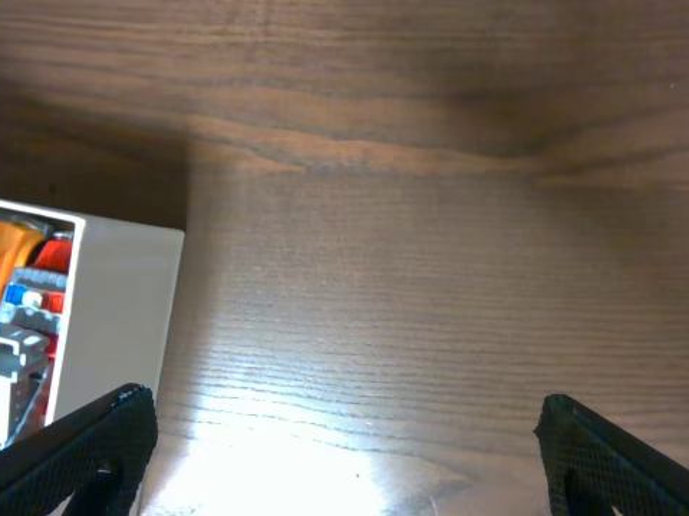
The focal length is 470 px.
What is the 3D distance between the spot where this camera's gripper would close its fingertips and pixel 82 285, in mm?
157

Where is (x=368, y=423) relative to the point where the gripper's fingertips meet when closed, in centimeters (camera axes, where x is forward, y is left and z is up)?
(18.6, -1.5, -6.5)

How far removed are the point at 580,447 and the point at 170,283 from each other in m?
0.25

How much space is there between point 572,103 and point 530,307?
0.403 ft

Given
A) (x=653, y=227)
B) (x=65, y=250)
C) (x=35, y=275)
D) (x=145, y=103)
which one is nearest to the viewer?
(x=35, y=275)

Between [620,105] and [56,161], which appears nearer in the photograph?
[620,105]

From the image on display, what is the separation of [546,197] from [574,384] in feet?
0.37

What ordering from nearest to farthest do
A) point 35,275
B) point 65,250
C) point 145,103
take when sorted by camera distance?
point 35,275 < point 65,250 < point 145,103

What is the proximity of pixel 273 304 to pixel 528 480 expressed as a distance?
0.604ft

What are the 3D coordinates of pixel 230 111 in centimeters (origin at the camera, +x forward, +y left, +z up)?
(28.8, 7.1, 9.1)

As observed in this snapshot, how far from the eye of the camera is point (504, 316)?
0.28m

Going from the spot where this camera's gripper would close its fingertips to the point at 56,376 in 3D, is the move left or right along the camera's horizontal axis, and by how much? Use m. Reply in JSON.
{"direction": "left", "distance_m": 0.117}

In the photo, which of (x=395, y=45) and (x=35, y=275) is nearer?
(x=35, y=275)

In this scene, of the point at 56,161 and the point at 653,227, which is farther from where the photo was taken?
the point at 56,161

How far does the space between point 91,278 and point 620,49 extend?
12.32 inches

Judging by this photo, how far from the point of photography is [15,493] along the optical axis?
0.189 ft

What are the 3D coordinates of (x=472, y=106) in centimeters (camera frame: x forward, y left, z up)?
(27.7, -7.7, 9.0)

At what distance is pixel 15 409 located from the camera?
21.0 centimetres

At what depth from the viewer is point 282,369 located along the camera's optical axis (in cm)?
28.4

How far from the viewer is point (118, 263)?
22.6cm

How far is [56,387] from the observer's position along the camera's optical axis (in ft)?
0.62

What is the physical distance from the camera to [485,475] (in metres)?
0.28

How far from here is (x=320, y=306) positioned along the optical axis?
0.28 metres

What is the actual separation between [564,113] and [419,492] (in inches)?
9.49

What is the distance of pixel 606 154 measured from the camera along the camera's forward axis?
0.27 m

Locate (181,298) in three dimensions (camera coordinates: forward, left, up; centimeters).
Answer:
(28.9, 10.1, -2.5)

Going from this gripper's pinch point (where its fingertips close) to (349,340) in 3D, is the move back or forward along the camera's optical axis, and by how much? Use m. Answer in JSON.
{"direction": "forward", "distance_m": 0.187}
